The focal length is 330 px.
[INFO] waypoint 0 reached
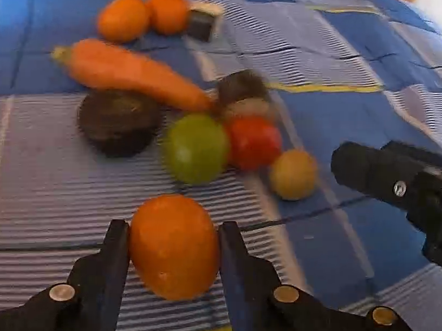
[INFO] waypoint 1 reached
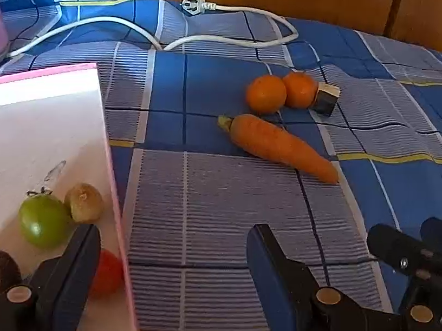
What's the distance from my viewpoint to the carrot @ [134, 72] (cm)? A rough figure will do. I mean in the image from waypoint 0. About 19 centimetres
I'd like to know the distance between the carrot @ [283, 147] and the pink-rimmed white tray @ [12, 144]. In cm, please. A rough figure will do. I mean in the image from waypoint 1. About 22 centimetres
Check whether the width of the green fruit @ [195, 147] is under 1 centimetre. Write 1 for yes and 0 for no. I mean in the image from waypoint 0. 0
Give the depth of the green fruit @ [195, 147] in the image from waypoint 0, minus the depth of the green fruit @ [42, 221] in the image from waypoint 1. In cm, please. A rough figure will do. -3 centimetres
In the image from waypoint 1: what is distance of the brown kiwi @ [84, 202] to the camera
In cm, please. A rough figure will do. About 19 centimetres
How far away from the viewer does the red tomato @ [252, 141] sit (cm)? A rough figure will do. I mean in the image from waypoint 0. About 16 centimetres
